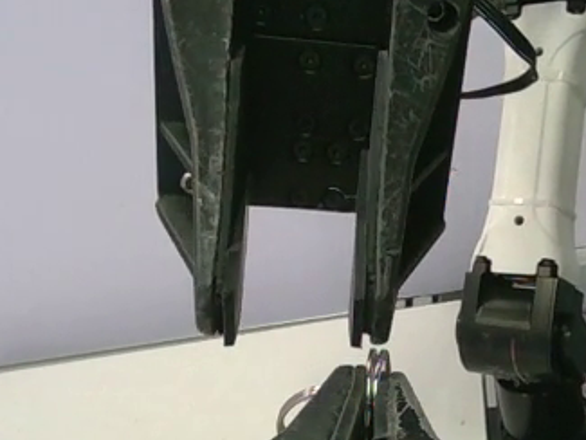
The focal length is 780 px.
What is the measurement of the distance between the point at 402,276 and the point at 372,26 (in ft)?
0.219

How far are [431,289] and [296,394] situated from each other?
22.3 cm

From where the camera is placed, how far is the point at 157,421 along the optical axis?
2.460 feet

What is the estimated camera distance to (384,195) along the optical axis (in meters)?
0.174

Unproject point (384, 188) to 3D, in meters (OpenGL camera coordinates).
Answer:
(0.021, 0.007, -0.174)

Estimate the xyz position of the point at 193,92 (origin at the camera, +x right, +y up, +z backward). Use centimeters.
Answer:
(-2.2, 2.8, -18.5)

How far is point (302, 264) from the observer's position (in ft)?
2.910

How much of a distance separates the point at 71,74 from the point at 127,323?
294 mm

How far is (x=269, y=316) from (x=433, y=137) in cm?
72.4

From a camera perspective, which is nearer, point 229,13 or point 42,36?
point 229,13

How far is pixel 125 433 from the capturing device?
0.744 metres

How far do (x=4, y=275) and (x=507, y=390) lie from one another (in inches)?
25.57

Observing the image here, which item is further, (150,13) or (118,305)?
(118,305)

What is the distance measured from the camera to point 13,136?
2.908ft

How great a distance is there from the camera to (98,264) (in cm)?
93.4

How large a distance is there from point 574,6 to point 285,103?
0.370m

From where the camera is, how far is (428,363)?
0.710 metres

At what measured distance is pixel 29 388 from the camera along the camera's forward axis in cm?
87.3

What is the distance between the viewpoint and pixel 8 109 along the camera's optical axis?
0.876 meters

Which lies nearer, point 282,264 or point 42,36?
point 42,36

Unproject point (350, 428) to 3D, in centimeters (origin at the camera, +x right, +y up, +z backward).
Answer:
(0.8, -3.0, -11.1)

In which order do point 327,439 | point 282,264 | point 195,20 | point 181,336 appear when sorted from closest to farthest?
point 327,439
point 195,20
point 282,264
point 181,336

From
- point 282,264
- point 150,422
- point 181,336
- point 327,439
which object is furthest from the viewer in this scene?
point 181,336
